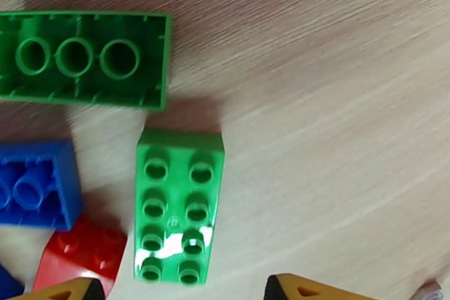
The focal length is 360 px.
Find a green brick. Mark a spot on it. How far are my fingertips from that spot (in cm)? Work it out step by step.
Where the fingertips would meet: at (187, 294), depth ≈ 9.0 cm
Green brick: at (54, 57), depth ≈ 11.9 cm
Forward = object depth - fingertip depth = 11.9 - 9.0 = 2.9 cm
Right of the fingertips ≈ -4.6 cm
Down from the fingertips ≈ -7.0 cm
Straight-line distance = √(forward² + right² + down²) = √(2.9² + (-4.6)² + (-7.0)²) = 8.9 cm
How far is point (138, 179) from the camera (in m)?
0.13
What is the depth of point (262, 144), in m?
0.14
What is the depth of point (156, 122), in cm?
14.2
